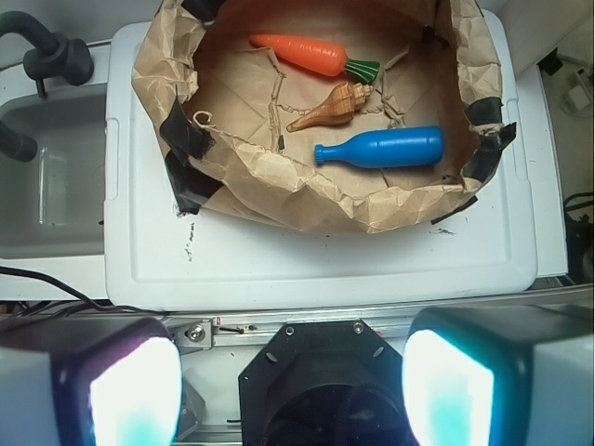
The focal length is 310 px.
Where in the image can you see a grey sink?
(46, 177)

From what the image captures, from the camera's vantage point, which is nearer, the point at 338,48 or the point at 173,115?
the point at 173,115

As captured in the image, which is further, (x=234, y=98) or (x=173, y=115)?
(x=234, y=98)

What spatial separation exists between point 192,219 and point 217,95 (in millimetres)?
121

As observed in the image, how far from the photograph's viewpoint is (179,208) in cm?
28.4

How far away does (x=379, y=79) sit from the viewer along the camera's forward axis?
285 mm

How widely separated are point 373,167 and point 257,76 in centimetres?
14.0

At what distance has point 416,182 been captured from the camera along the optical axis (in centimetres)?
27.1

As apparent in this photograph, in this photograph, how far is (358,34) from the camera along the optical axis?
0.942ft

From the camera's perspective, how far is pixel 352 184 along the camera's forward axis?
0.895 feet

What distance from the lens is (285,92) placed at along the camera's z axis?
0.944ft

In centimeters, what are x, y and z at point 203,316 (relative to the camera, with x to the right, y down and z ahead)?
(-7.4, 8.3, 28.3)

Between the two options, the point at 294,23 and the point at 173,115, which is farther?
the point at 294,23

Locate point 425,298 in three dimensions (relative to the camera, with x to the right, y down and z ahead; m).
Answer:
(0.131, 0.066, 0.278)

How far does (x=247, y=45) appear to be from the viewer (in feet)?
0.954

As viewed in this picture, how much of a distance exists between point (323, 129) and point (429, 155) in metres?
0.095

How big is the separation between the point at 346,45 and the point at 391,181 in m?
0.140

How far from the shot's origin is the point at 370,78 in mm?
279
